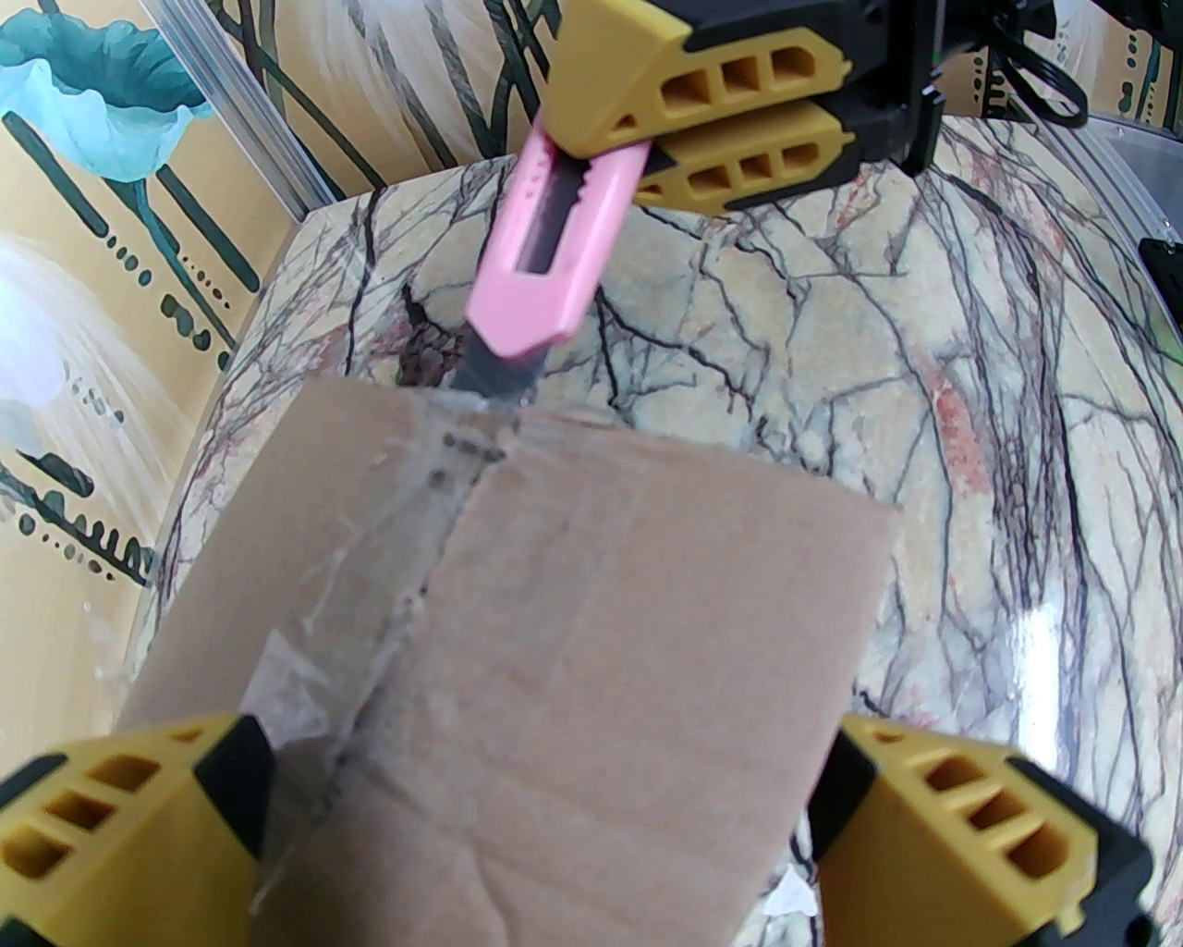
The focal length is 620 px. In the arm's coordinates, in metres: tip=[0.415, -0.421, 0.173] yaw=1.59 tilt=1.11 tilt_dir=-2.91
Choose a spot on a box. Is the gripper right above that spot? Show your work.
Box: pixel (601, 648)
Where the gripper would land: (505, 739)
Gap right in the image ≈ 0.020 m
Gap up in the image ≈ 0.011 m
Image right, in the arm's axes = (cos(yaw), sin(yaw)) = (cos(1.59), sin(1.59)) = (-0.019, 1.000)
Image up, in the arm's axes = (-sin(yaw), cos(yaw)) = (-1.000, -0.019)
Move = gap right × image right + gap up × image up = 0.020 × (-0.019, 1.000) + 0.011 × (-1.000, -0.019) = (-0.011, 0.020) m
Target = tip + move = (0.415, -0.421) + (-0.011, 0.020) = (0.404, -0.401) m
Distance to move = √((-0.011)² + 0.020²) = 0.023 m
Lined up (within 0.02 m)? 0.023 ≥ 0.02, so no
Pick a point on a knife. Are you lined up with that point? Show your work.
Knife: pixel (542, 258)
Where the gripper would land: (505, 739)
Gap right in the image ≈ 0.017 m
Gap up in the image ≈ 0.088 m
Image right, in the arm's axes = (cos(yaw), sin(yaw)) = (cos(1.59), sin(1.59)) = (-0.019, 1.000)
Image up, in the arm's axes = (-sin(yaw), cos(yaw)) = (-1.000, -0.019)
Move = gap right × image right + gap up × image up = 0.017 × (-0.019, 1.000) + 0.088 × (-1.000, -0.019) = (-0.088, 0.015) m
Target = tip + move = (0.415, -0.421) + (-0.088, 0.015) = (0.327, -0.406) m
Distance to move = √((-0.088)² + 0.015²) = 0.089 m
Lined up (within 0.02 m)? 0.089 ≥ 0.02, so no
